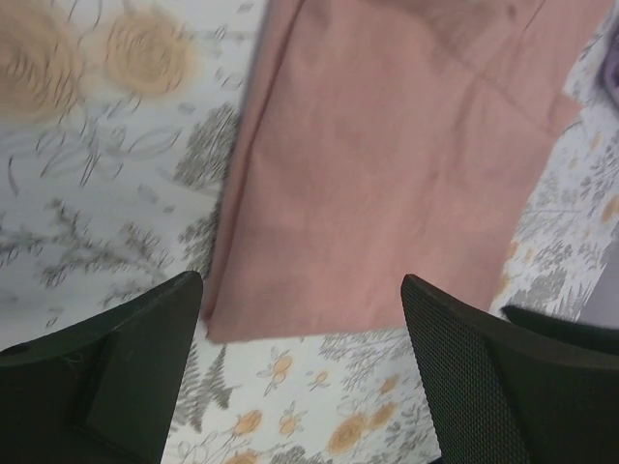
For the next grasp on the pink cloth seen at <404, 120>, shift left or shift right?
right
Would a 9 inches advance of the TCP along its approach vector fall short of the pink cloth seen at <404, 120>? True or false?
false
